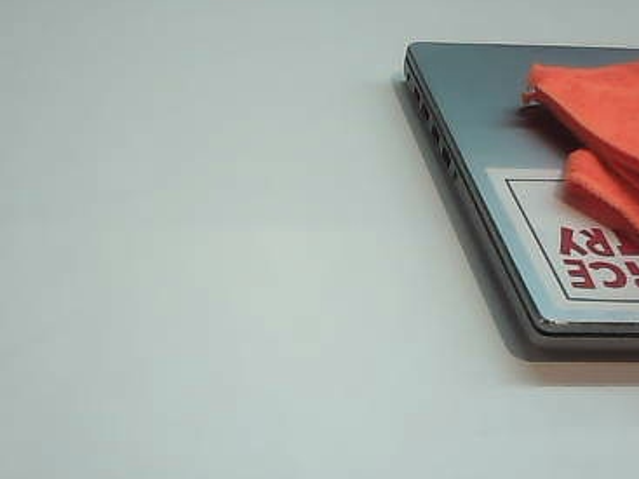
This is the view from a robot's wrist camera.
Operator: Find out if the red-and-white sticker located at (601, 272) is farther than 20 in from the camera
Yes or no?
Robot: No
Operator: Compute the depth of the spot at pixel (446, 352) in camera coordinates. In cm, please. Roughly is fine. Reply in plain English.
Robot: The spot at pixel (446, 352) appears at a camera distance of 30 cm.
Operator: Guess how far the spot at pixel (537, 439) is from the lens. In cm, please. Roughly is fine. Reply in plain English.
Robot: Relative to the camera, the spot at pixel (537, 439) sits at a depth of 27 cm.
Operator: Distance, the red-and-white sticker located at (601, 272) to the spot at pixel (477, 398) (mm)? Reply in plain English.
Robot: The straight-line distance between the red-and-white sticker located at (601, 272) and the spot at pixel (477, 398) is 74 mm.
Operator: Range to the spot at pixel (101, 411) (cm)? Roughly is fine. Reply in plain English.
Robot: From the lens, the spot at pixel (101, 411) is about 25 cm away.
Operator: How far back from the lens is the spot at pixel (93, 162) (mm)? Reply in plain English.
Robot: The distance from the camera to the spot at pixel (93, 162) is 367 mm.
